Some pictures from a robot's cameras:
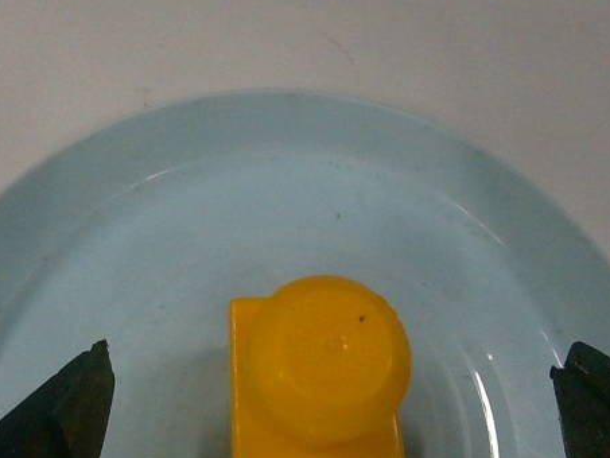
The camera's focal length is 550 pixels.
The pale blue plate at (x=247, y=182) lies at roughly 15.9 cm from the camera.
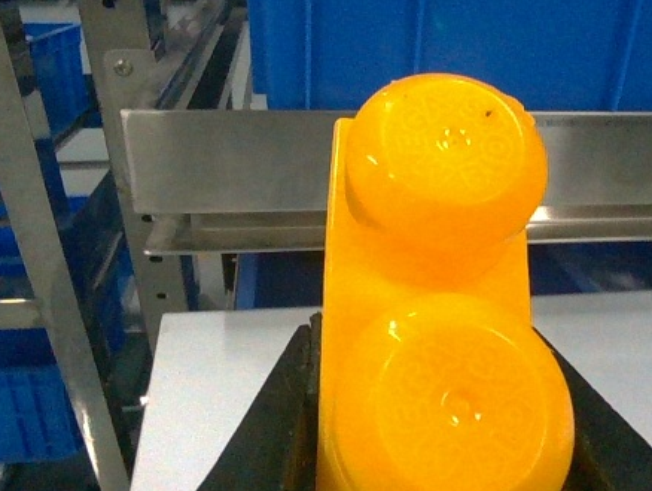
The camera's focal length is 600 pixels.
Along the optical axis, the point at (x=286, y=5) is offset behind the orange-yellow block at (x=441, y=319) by 26.9 cm.
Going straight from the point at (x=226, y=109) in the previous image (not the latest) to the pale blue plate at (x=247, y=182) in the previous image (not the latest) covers 2.2 cm.
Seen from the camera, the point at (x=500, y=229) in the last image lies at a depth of 7.2 cm.
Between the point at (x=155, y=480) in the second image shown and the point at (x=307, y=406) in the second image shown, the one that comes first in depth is the point at (x=307, y=406) in the second image shown.
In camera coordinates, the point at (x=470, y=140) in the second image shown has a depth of 7.1 cm.
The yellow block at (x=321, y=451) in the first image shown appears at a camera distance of 8.6 cm.
